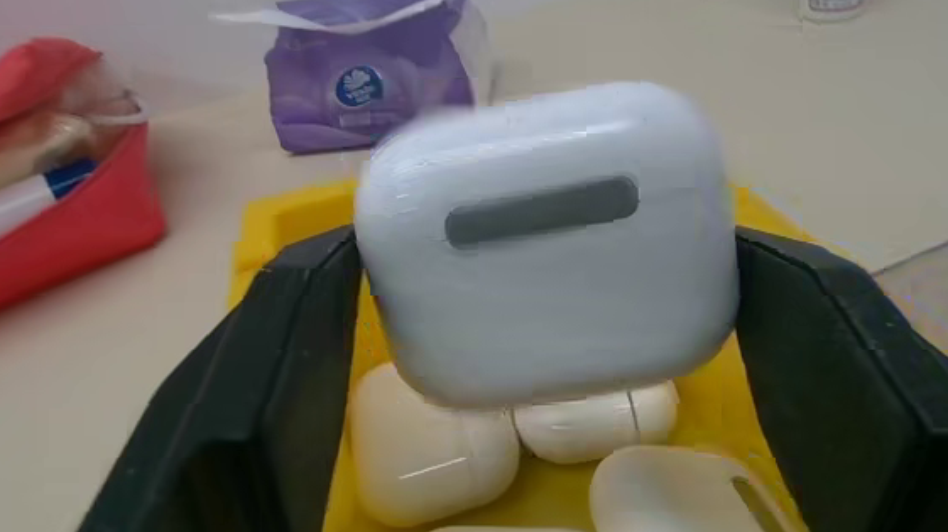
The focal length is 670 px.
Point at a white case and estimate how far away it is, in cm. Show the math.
Position in the image: (548, 235)
Endpoints: (372, 281), (730, 216)
Apparent size = sqrt((730 - 372)^2 + (281 - 216)^2) = 364 px
Real size ≈ 4.9 cm
Distance from the camera = focal length * real size / apparent size = 670 * 4.9 / 364 = 9.0 cm
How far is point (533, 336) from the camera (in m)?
0.09
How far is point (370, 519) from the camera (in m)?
0.17
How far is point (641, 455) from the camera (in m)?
0.14
